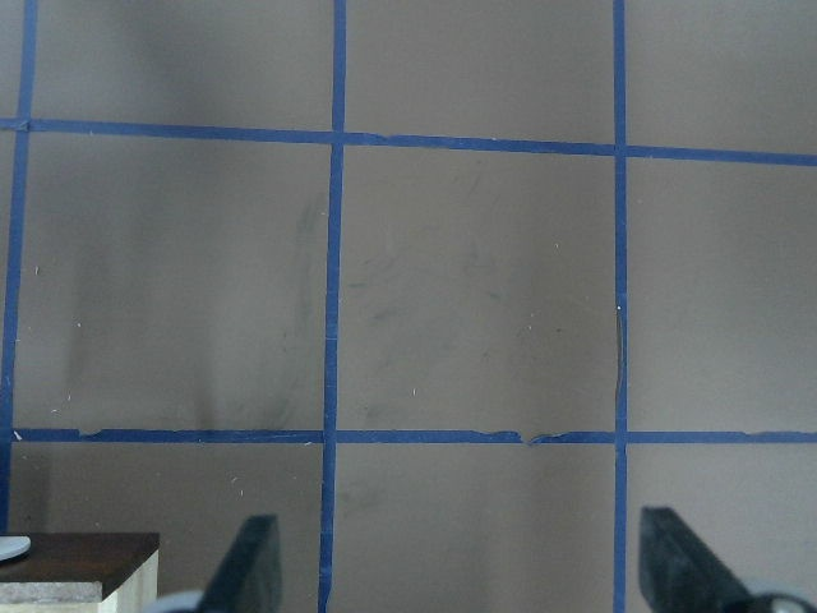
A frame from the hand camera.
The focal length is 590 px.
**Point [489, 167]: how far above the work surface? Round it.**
0 cm

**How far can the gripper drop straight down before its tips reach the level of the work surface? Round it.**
31 cm

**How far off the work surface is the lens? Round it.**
47 cm

